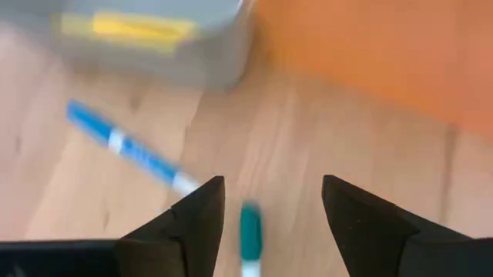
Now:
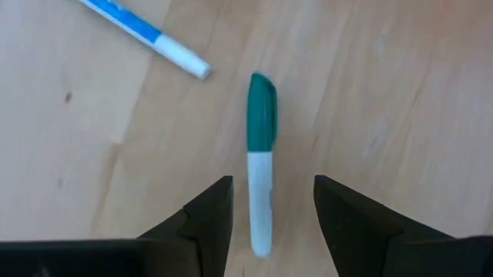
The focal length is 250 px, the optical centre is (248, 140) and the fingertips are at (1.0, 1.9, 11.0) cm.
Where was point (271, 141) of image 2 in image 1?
[259, 253]
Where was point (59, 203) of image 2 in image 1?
out of view
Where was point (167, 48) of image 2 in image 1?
[180, 183]
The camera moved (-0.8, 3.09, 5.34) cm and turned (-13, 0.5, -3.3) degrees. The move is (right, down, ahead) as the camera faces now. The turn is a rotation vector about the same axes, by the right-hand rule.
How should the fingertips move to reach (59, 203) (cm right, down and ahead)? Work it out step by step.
Match in image 1: out of view, so can't triangulate
Depth ≈ 13.0 cm
Right of the camera ≈ -10.0 cm
Down from the camera ≈ 3.3 cm
From the fingertips = (right, down, depth) − fingertips = (-10.0, 3.3, 13.0) − (1.0, 1.9, 11.0) = (-11.0, 1.4, 2.0) cm
If I closed now, would that point be between the fingertips? no
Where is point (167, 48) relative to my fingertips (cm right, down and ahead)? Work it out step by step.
Match in image 1: (180, 183)
Lens distortion: small
Without the rotation = (180, 183) rotated by (13, -0.5, 3.3) degrees = (178, 122)
Shift in y = 122 − 48 = 74 px
Pixels from centre = 122 − 140 = -18 px
Depth = (focal length × move down − pixels from centre × move ahead) ÷ shift = (250 × 3.09 − (-18) × 5.34) ÷ 74 = (772.5 − (-96.12)) ÷ 74 = 868.62 ÷ 74 = 11.7 cm
Right of the camera = (x − centre x) × depth ÷ focal length = (167 − 248) × 11.7 ÷ 250 = -3.8 cm
Down from the camera = (y − centre y) × depth ÷ focal length = (48 − 140) × 11.7 ÷ 250 = -4.3 cm
From the fingertips = (right, down, depth) − fingertips = (-3.8, -4.3, 11.7) − (1.0, 1.9, 11.0) = (-4.8, -6.2, 0.7) cm
If I closed now, would that point be between the fingertips? no
